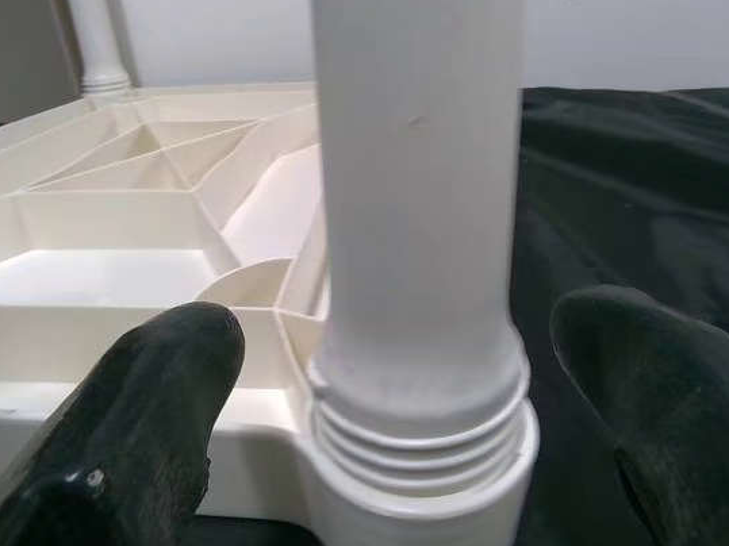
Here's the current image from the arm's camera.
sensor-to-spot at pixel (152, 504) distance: 2.6 inches.
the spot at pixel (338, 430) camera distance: 4.6 inches.
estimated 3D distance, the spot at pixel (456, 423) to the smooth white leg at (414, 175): 2.0 inches.
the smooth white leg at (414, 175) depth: 3.6 inches.
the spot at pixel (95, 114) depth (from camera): 19.8 inches.
